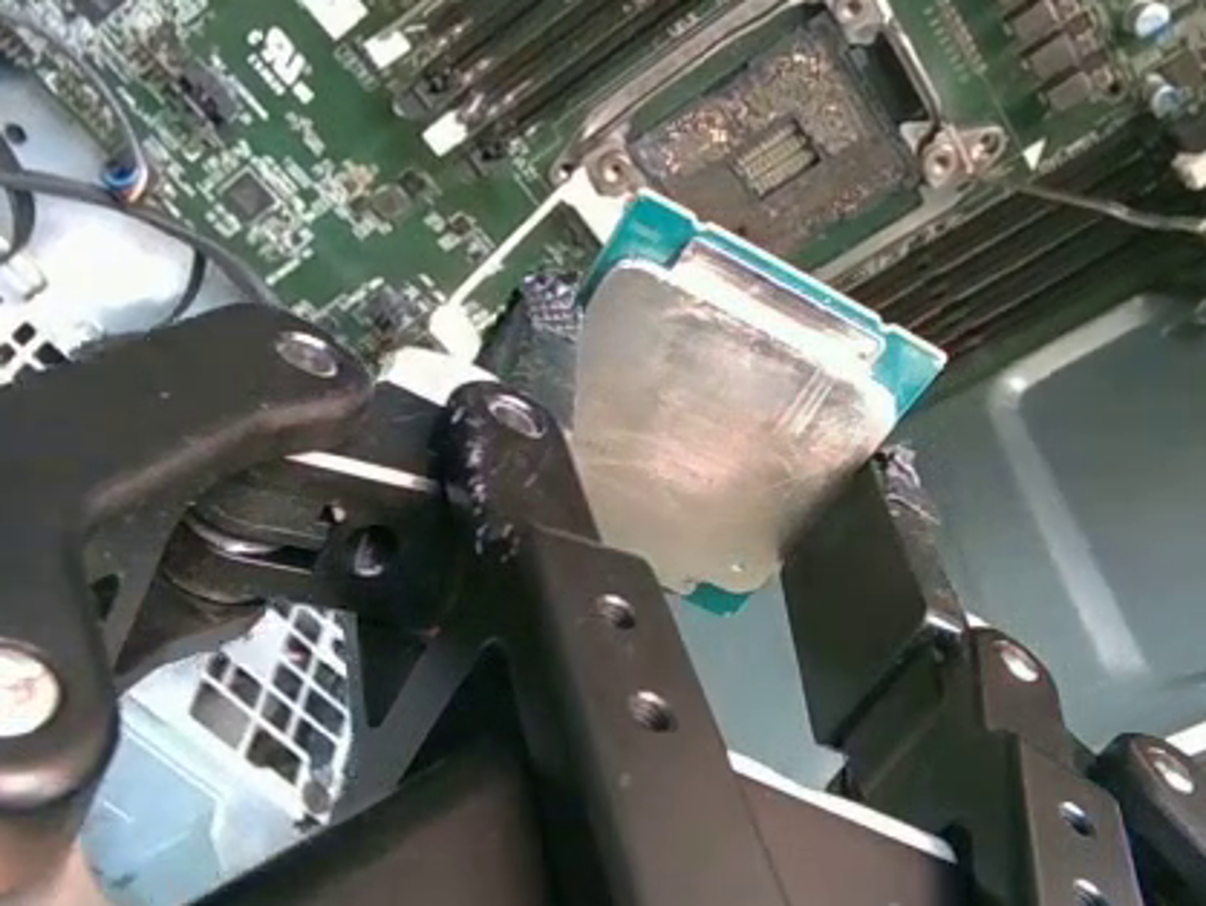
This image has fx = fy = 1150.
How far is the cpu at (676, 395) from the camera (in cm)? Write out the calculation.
True size ≈ 3.9 cm
Endpoints: (578, 338), (835, 487)
Size in pixels = √((835 - 578)² + (487 - 338)²) = 297 px
Distance = focal length × true size / size in pixels = 1150 × 3.9 / 297 = 15.1 cm
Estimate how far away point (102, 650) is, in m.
0.067
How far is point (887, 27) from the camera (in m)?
0.275
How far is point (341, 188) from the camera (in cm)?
30.5
